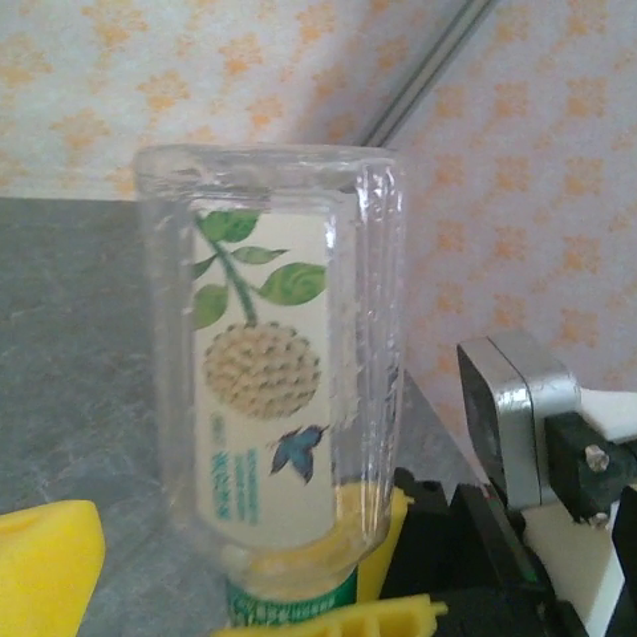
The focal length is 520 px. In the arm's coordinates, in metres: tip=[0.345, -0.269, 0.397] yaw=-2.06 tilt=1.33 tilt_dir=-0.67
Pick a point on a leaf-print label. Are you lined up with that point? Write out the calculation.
Leaf-print label: pixel (274, 398)
Going straight down, the gripper lands at: (256, 578)
Gap right in the image ≈ -0.017 m (as if seen from straight overhead; perspective puts the point's pixel right of the landing spot)
Gap up in the image ≈ 0.021 m
Image right, in the arm's axes = (cos(yaw), sin(yaw)) = (cos(-2.06), sin(-2.06)) = (-0.470, -0.883)
Image up, in the arm's axes = (-sin(yaw), cos(yaw)) = (0.883, -0.470)
Move = gap right × image right + gap up × image up = -0.017 × (-0.470, -0.883) + 0.021 × (0.883, -0.470) = (0.027, 0.005) m
New position = tip + move = (0.345, -0.269) + (0.027, 0.005) = (0.372, -0.264) m
Length of the move = √(0.027² + 0.005²) = 0.027 m
Lined up (within 0.02 m)? 0.027 ≥ 0.02, so no
